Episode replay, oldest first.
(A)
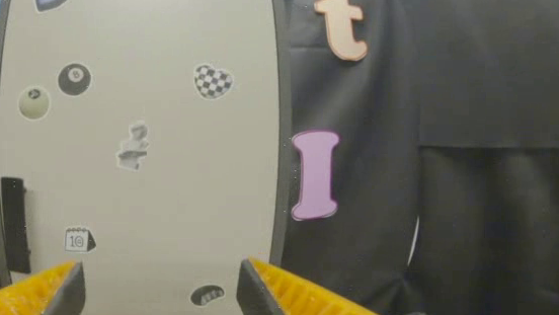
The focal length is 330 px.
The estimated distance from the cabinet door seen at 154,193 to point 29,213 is 17.0 cm.
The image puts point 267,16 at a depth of 39.9 cm.
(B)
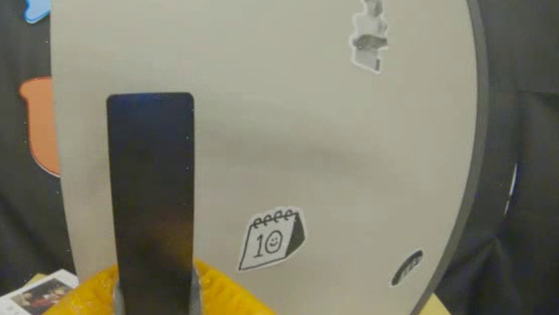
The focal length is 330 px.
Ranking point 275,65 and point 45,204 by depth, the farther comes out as point 45,204.
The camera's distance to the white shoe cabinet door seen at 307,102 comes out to 19.4 cm.
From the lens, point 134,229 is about 11.3 cm away.
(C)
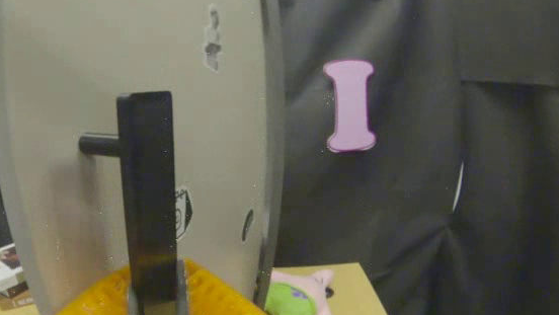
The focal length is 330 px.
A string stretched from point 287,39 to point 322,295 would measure 83.5 cm.
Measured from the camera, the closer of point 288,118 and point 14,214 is point 14,214.
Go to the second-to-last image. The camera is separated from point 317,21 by 18.5 cm.
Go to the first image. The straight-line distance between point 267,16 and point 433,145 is 94.8 cm.
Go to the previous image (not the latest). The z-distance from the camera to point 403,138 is 24.1 cm.
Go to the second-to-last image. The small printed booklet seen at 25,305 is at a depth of 46.1 cm.
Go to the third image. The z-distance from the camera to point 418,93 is 105.6 cm.
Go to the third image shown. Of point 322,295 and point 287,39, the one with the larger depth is point 287,39.
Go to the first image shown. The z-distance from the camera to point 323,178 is 109.5 cm.
